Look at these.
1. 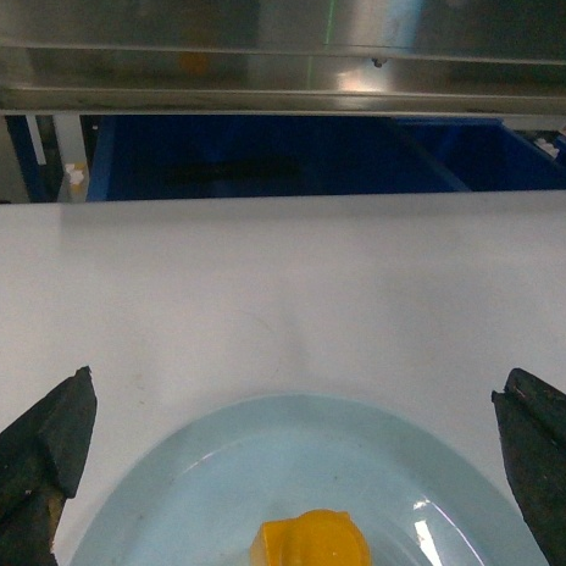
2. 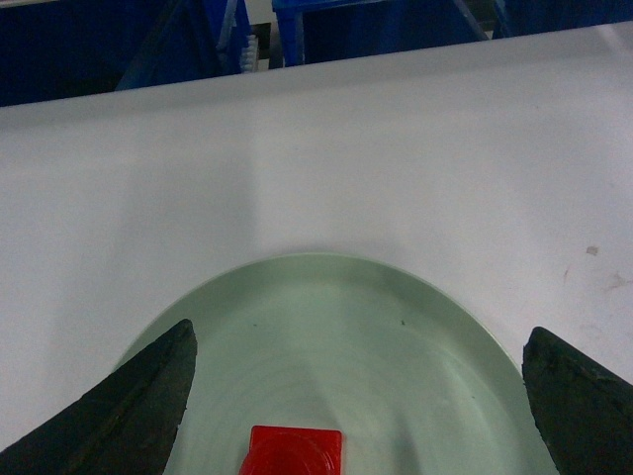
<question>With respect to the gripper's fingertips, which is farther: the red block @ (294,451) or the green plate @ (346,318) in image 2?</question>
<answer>The green plate.</answer>
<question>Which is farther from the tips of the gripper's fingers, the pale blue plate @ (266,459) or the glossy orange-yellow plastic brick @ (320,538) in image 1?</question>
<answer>The pale blue plate.</answer>
